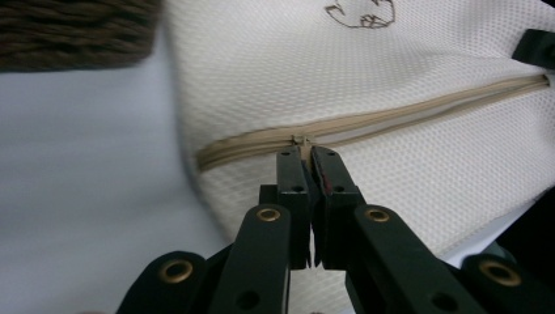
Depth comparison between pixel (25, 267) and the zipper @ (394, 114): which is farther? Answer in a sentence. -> In terms of distance to the camera, between pixel (25, 267) and the zipper @ (394, 114) the larger belongs to the zipper @ (394, 114).
